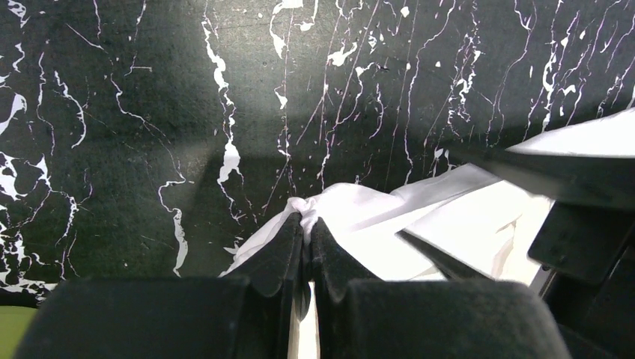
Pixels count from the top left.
point 83,310/point 300,77 farther from lens ... Point 300,77
point 204,226 behind point 547,339 (depth) ... 0.195 m
distance from camera to point 21,202 ... 0.179 m
range offset point 536,121 behind point 81,113 ... 0.132 m
